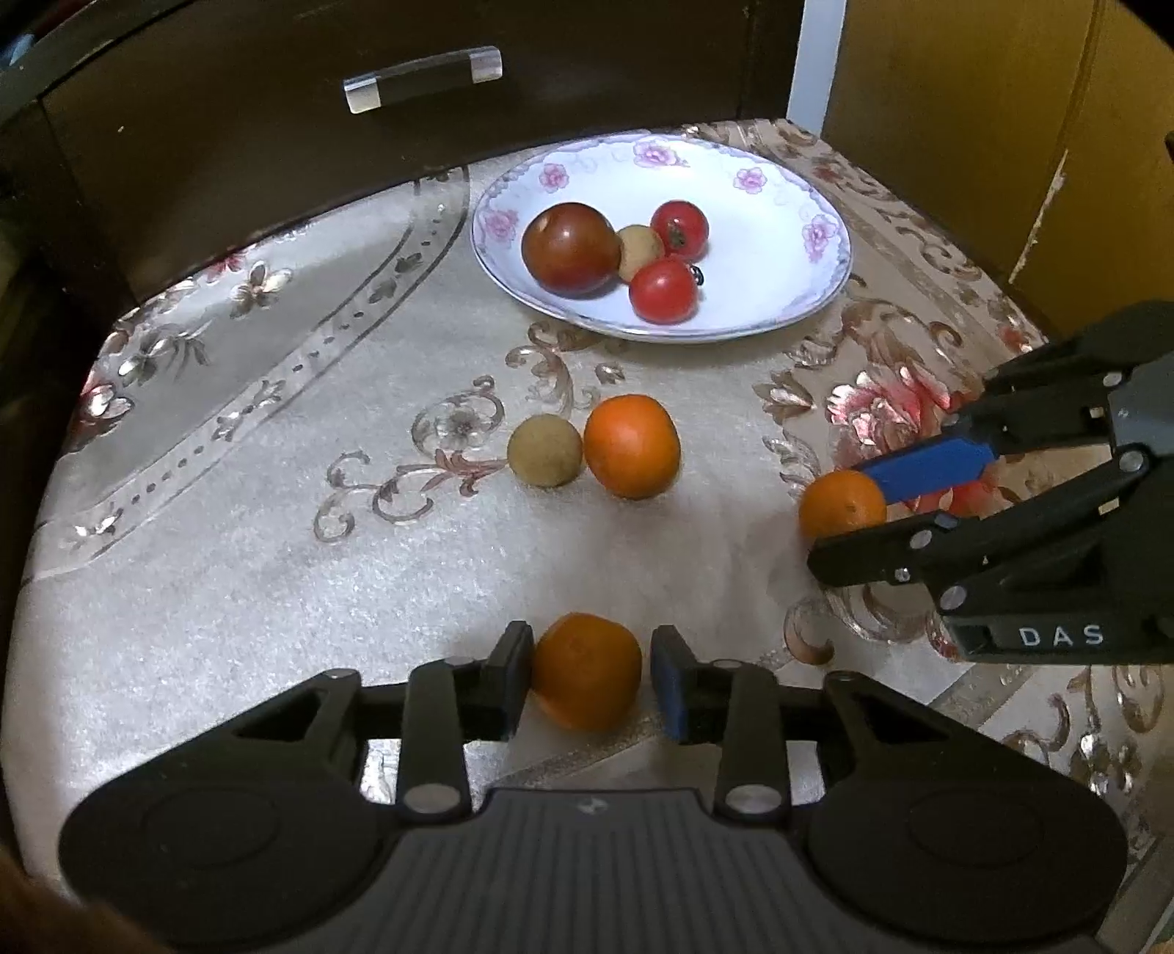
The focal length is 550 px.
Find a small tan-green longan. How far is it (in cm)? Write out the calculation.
Position in the image: (545, 461)
Edge pixels: (506, 451), (582, 451)
Size in pixels = 582 - 506 = 76 px
Actual size ~ 2.6 cm
Depth = focal length * actual size / size in pixels = 550 * 2.6 / 76 = 18.8 cm
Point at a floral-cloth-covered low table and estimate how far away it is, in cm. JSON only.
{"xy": [257, 529], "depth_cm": 18.4}
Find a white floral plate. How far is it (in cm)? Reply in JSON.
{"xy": [778, 250], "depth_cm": 24.4}
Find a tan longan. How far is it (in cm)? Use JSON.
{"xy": [640, 250], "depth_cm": 21.7}
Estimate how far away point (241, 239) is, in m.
0.26
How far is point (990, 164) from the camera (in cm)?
47.5
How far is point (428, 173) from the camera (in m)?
0.28
